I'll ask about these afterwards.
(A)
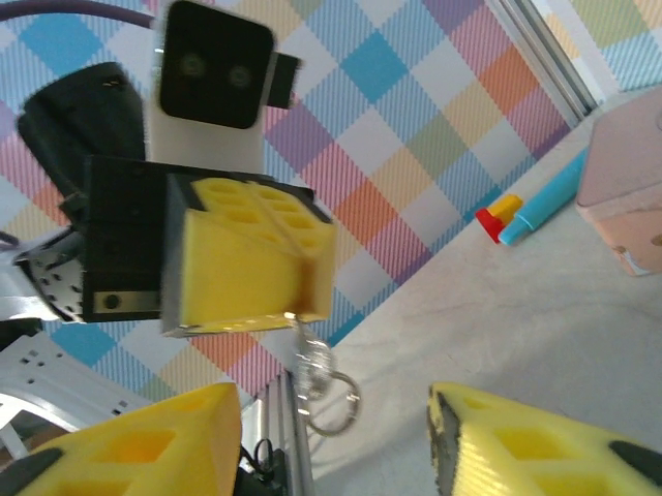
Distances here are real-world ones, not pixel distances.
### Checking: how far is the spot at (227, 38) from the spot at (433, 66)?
approx 0.632 meters

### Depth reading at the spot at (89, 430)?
The depth is 0.070 meters.

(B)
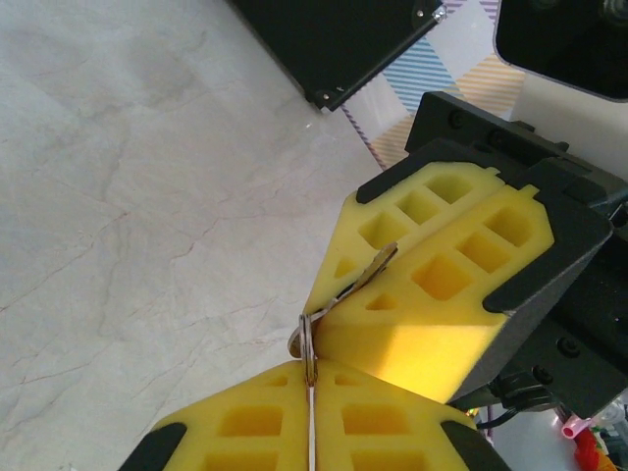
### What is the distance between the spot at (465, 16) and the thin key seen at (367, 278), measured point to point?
My estimate is 0.657 meters.

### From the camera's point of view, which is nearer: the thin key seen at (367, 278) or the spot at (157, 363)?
The thin key seen at (367, 278) is the nearer one.

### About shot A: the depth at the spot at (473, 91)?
It's about 0.713 meters away.

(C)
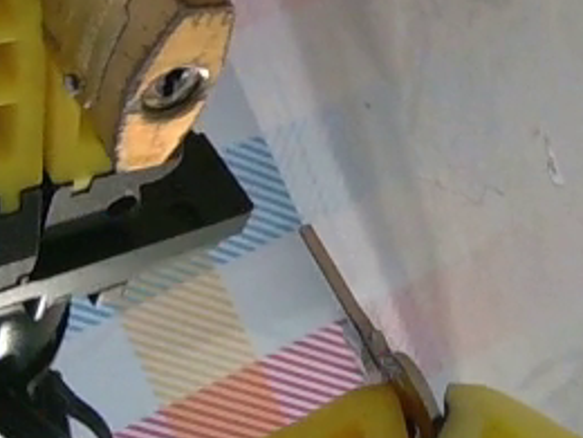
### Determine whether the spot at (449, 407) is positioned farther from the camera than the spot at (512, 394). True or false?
false

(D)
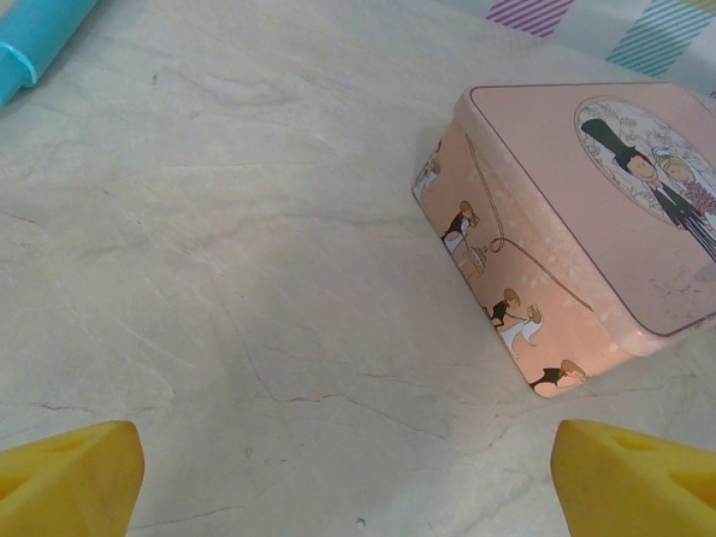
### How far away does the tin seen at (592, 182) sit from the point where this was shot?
About 0.272 meters.

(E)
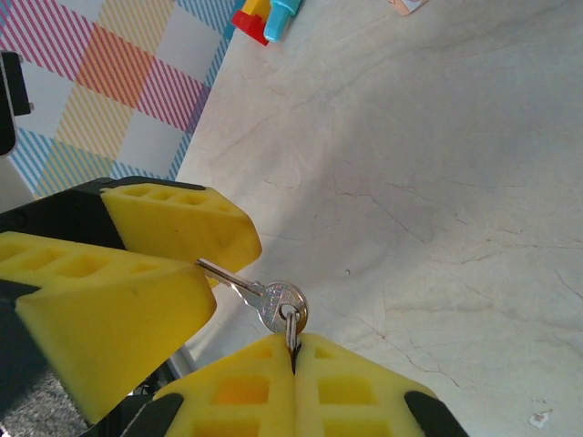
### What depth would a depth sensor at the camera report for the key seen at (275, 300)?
Depth: 0.092 meters.

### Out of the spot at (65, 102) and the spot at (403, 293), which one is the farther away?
The spot at (65, 102) is farther.

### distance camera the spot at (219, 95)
0.517 meters, roughly.

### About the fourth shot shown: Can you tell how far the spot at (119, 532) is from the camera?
Depth: 0.085 meters.

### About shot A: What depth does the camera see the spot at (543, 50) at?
About 0.693 meters from the camera.

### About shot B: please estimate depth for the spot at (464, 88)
Looks like 0.627 meters.

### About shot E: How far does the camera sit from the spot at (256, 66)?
Roughly 0.456 meters.

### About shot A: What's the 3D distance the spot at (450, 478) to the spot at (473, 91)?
approx 0.751 meters

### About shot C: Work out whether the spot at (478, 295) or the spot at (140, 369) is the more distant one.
The spot at (140, 369) sits farther back.

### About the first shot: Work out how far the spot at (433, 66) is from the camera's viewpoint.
About 0.695 meters.

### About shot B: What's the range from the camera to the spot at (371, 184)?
Maybe 0.106 meters.

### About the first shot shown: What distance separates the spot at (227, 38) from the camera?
About 0.152 meters.

